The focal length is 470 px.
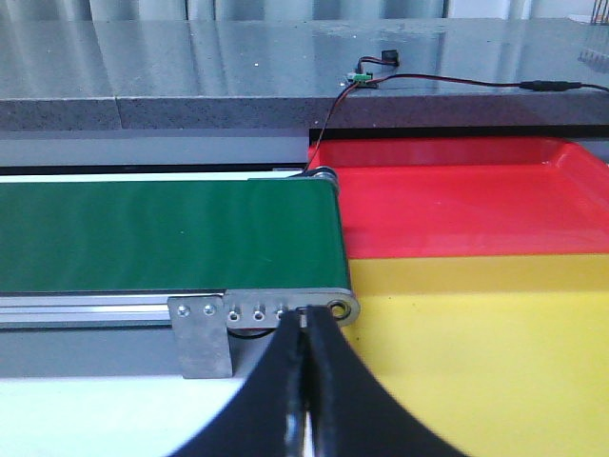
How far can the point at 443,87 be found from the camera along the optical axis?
0.563 meters

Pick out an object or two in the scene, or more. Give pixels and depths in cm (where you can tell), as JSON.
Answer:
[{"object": "yellow tray", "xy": [476, 333], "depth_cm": 34.2}, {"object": "red tray", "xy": [457, 195], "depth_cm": 52.5}, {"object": "wire", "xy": [413, 76]}]

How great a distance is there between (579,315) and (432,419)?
0.519 ft

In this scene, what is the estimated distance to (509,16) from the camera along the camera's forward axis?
3.569 ft

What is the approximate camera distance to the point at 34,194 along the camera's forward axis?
0.390 meters

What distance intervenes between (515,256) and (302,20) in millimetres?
912

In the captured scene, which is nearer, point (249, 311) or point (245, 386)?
point (245, 386)

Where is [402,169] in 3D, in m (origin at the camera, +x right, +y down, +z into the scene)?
(0.125, -0.059, 0.583)

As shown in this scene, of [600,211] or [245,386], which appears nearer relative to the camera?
[245,386]

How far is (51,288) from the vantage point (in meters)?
0.287

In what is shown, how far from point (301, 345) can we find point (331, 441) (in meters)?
0.030

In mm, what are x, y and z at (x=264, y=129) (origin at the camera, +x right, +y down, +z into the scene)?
(-45, -106, 561)

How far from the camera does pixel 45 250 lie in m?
0.320

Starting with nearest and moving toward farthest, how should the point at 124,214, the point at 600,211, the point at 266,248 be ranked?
the point at 266,248, the point at 124,214, the point at 600,211

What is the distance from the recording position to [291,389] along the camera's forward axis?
7.8 centimetres

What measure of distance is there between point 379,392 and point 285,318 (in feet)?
0.111

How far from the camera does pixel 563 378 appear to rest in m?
0.307

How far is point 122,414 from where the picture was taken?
292 mm
